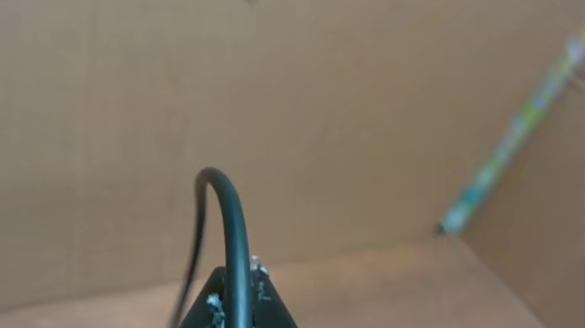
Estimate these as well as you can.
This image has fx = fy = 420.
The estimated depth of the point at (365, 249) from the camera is 97 cm.
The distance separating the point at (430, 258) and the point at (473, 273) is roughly 10 cm.
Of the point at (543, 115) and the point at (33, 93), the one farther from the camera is the point at (543, 115).
